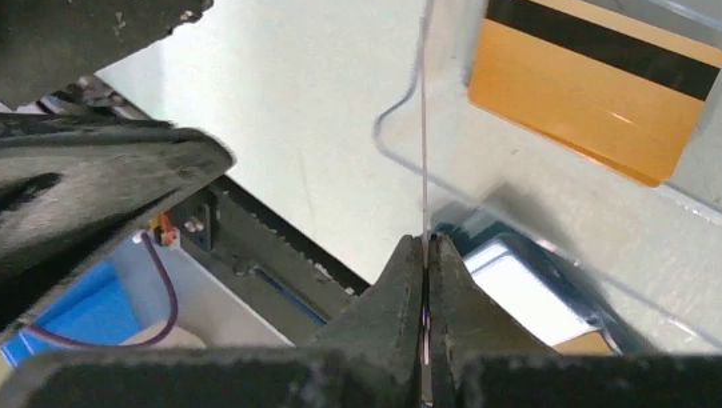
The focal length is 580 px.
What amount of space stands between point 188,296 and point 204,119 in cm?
25.4

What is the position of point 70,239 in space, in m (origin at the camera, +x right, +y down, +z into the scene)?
(-0.070, 0.008, 0.149)

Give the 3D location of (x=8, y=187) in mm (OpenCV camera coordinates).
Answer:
(-74, -4, 130)

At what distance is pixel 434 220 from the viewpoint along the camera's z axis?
31.8cm

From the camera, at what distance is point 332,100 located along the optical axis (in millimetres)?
320

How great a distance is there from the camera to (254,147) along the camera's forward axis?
396mm

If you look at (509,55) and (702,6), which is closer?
(702,6)

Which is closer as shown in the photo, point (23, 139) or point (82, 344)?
point (23, 139)

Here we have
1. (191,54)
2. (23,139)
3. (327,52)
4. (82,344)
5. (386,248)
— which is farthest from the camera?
(82,344)

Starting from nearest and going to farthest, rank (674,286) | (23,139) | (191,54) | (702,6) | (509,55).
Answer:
1. (23,139)
2. (702,6)
3. (509,55)
4. (674,286)
5. (191,54)

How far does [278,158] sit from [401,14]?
15.5 cm

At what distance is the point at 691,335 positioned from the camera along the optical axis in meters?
0.25

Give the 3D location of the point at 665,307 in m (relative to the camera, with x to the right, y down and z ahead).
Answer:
(0.138, 0.047, 0.247)

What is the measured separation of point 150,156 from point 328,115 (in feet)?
0.65

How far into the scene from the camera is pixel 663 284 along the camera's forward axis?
0.24 metres

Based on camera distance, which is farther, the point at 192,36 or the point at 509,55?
the point at 192,36

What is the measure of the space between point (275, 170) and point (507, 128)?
0.19 metres

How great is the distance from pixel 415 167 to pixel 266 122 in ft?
0.38

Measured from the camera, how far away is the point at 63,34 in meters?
0.18

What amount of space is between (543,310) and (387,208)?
10.8 cm

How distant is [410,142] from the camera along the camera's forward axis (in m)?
0.30

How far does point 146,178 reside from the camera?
0.461 feet

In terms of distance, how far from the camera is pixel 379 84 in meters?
0.29
